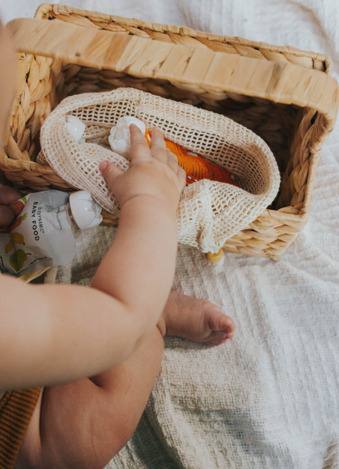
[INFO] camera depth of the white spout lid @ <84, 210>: 455 mm
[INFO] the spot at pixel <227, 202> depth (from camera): 461 mm
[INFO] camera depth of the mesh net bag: 527 mm
